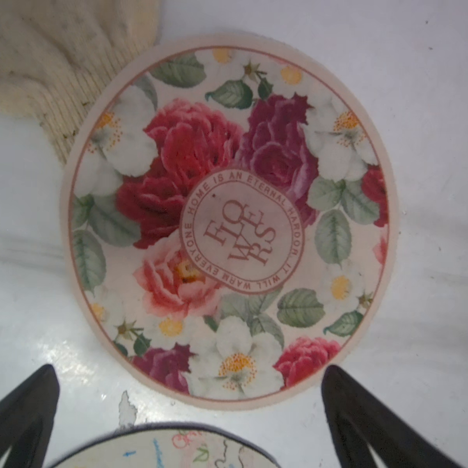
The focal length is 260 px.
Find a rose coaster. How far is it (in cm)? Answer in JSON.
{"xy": [229, 200], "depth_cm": 13.0}
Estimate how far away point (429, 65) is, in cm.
15.0
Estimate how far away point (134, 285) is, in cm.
12.9
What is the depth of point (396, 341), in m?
0.15
